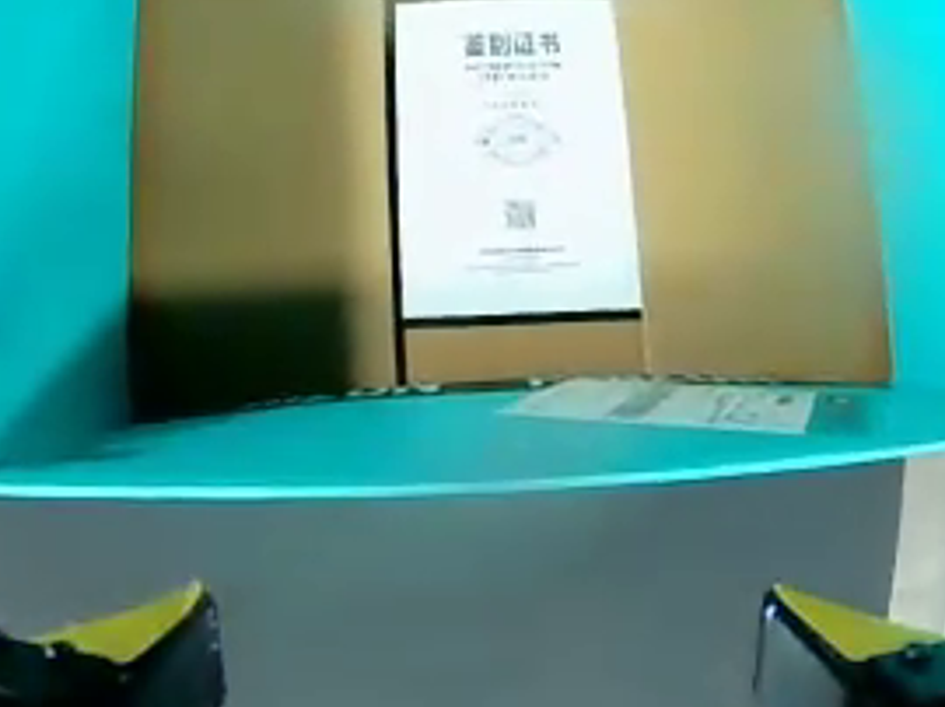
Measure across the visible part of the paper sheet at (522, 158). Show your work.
Real span ≈ 11.3 cm
Edge pixels: (392, 164), (626, 155)
Span in the image = sqrt((626 - 392)^2 + (164 - 155)^2) = 234 px
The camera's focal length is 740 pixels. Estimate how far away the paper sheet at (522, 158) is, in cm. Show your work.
Depth = focal length * real span / span in the image = 740 * 11.3 / 234 = 35.7 cm
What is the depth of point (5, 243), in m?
0.231
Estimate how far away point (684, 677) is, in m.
0.354
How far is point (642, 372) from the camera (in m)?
0.348
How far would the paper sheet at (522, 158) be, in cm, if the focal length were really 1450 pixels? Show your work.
Depth = focal length * real span / span in the image = 1450 * 11.3 / 234 = 70.0 cm
